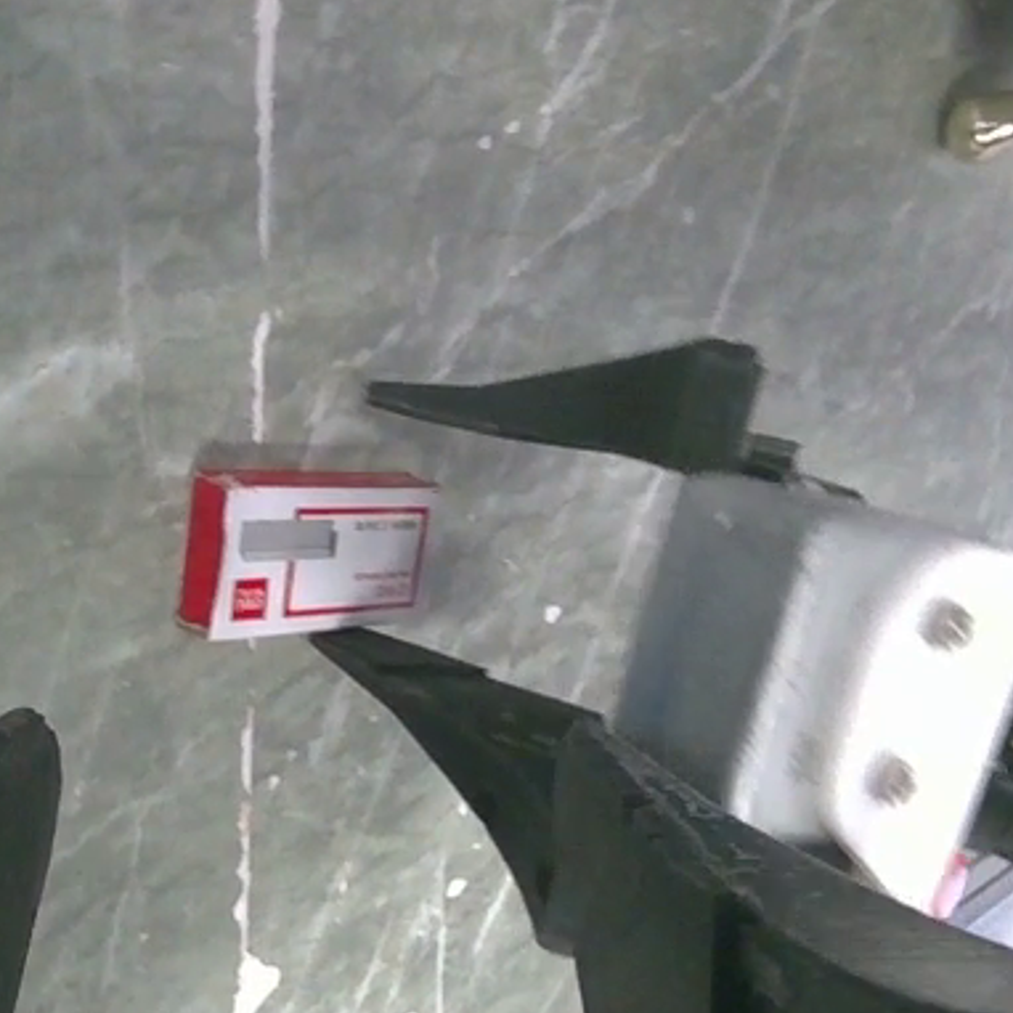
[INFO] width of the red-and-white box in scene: 41 mm
